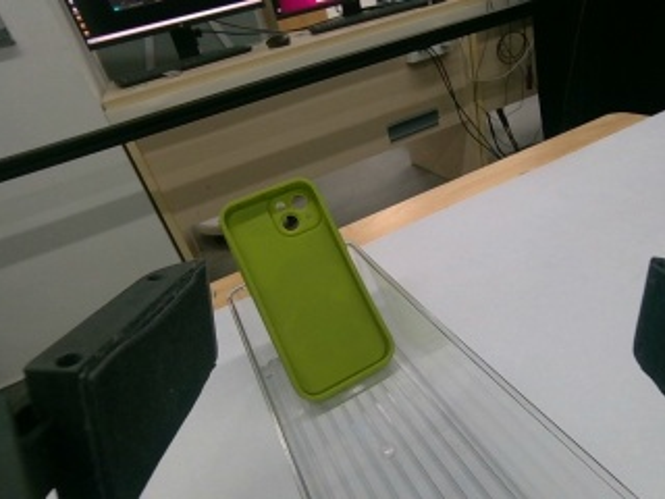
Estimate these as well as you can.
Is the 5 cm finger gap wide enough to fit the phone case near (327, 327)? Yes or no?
no
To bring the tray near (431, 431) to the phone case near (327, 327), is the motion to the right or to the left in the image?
left
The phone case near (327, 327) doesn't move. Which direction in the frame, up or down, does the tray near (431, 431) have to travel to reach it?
up
